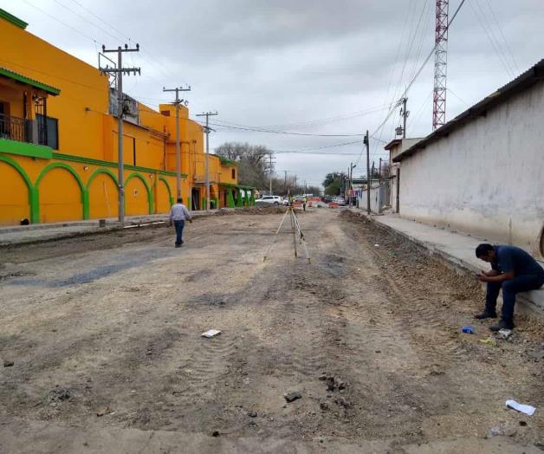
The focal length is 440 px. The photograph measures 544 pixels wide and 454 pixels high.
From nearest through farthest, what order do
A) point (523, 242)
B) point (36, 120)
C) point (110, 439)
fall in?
point (110, 439)
point (523, 242)
point (36, 120)

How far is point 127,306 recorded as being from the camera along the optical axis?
641cm

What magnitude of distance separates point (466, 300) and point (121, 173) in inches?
886

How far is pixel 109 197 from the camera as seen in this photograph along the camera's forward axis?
29.8m

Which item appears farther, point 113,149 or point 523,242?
point 113,149

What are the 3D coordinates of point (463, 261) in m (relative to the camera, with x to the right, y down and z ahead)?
(3.68, 0.66, 8.41)

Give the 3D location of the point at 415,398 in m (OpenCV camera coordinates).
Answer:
(1.19, 1.42, 3.65)

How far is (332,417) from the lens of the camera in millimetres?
3326

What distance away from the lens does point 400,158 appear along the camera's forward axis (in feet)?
83.9

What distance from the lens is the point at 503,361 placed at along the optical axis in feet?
14.7

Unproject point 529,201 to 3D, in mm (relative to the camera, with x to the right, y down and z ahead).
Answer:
(5330, -529, 9070)

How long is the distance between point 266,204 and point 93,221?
42.8 meters

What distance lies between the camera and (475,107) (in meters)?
11.5

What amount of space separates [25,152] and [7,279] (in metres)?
14.7

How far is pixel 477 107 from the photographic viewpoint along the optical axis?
11.4 m

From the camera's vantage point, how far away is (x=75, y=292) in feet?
24.2

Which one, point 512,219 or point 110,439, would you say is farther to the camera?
point 512,219

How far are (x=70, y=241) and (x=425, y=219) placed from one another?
14.8 metres

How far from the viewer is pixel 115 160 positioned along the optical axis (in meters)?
33.8

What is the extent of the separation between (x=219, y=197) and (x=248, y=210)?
1471 centimetres

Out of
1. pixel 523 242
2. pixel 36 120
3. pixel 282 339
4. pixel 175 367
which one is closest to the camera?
pixel 175 367

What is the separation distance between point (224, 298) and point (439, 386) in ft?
12.4
